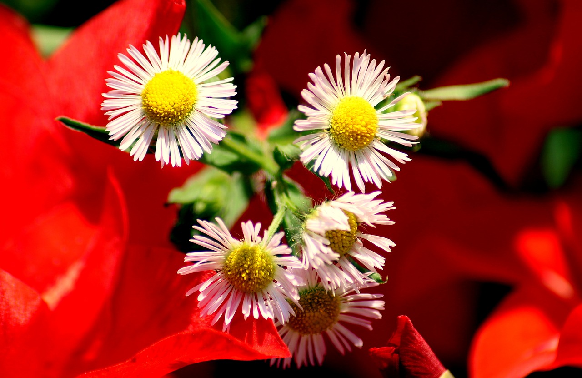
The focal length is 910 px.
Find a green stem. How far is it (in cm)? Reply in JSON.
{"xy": [251, 155], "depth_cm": 12.5}
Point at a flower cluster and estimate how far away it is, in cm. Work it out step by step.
Location: (325, 230)
Endpoints: (160, 39), (374, 316)
Size in pixels = √((374 - 160)² + (316 - 39)²) = 350 px
Actual size ≈ 4.4 cm
Depth = focal length · actual size / size in pixels = 910 · 4.4 / 350 = 11.4 cm
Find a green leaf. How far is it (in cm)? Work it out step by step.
Location: (463, 91)
Endpoints: (421, 97), (509, 84)
Size in pixels = √((509 - 421)² + (97 - 84)²) = 89 px
Actual size ≈ 1.2 cm
Depth = focal length · actual size / size in pixels = 910 · 1.2 / 89 = 12.3 cm
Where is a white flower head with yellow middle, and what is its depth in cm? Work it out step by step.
Location: (353, 123)
Endpoints: (347, 54), (361, 190)
Size in pixels = √((361 - 347)² + (190 - 54)²) = 137 px
Actual size ≈ 1.7 cm
Depth = focal length · actual size / size in pixels = 910 · 1.7 / 137 = 11.3 cm
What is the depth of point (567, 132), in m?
0.162
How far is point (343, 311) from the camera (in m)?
0.120
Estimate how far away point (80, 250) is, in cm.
14.2
